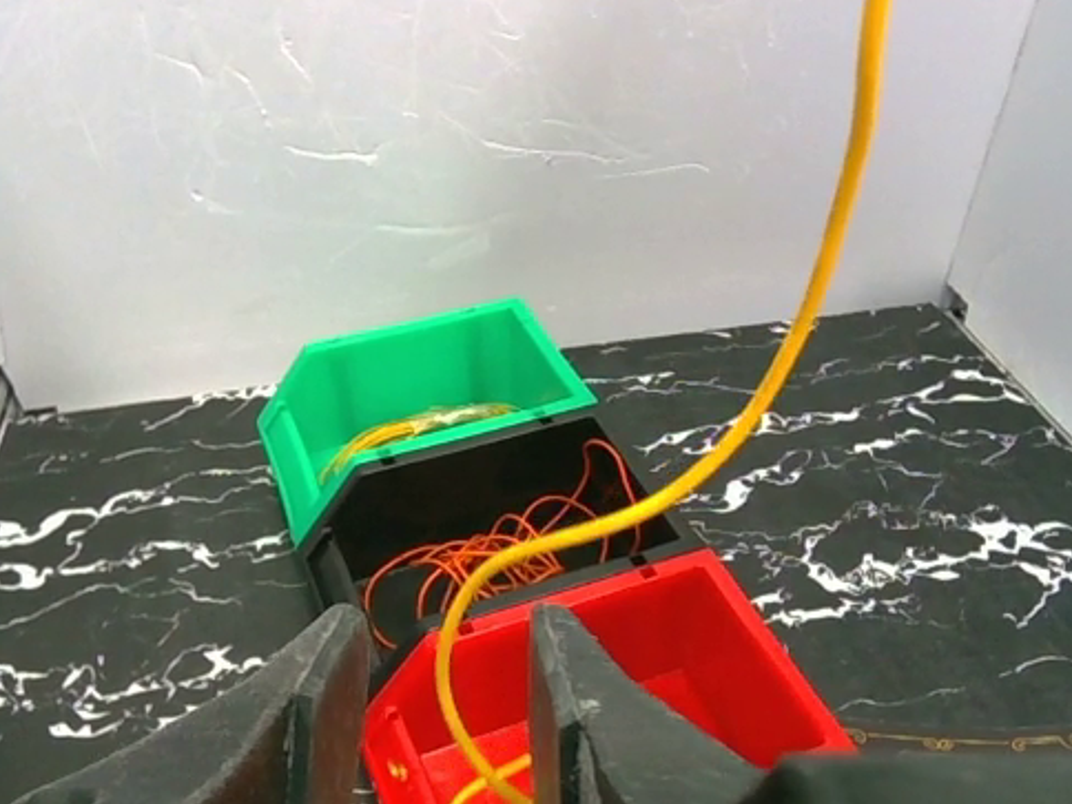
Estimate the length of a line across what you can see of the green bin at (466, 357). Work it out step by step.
Real size ≈ 18.0 cm
Opposite edges: (271, 459), (541, 331)
Size in pixels = √((541 − 271)² + (459 − 331)²) = 299 px
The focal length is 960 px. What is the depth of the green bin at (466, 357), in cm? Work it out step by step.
Depth = focal length × real size / size in pixels = 960 × 18.0 / 299 = 57.8 cm
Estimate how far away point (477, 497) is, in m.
0.54
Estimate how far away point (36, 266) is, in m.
0.65
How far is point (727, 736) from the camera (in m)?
0.46
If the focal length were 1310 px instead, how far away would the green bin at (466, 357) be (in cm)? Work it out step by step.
Depth = focal length × real size / size in pixels = 1310 × 18.0 / 299 = 78.9 cm
